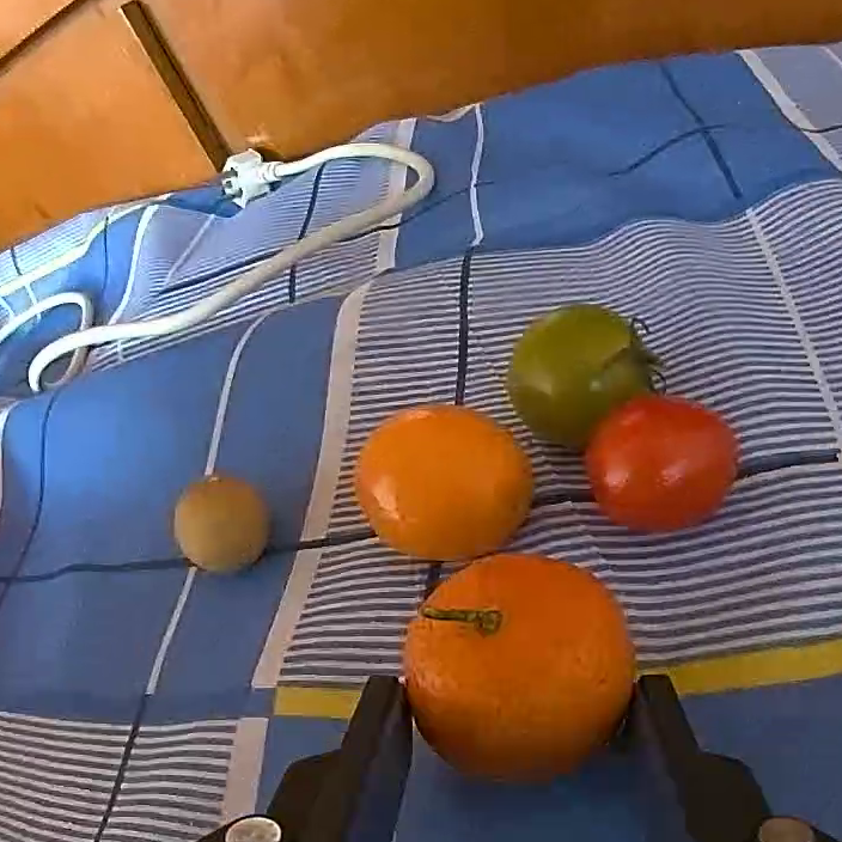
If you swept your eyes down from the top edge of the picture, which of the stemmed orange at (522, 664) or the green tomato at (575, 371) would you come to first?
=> the green tomato
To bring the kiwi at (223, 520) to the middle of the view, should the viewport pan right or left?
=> left
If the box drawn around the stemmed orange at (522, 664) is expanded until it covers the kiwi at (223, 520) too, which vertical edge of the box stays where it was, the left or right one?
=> right
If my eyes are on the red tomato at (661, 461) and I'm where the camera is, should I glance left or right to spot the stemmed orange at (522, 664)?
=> left
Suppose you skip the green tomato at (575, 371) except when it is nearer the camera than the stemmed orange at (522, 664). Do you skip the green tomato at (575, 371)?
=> yes
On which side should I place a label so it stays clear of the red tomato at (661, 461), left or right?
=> left
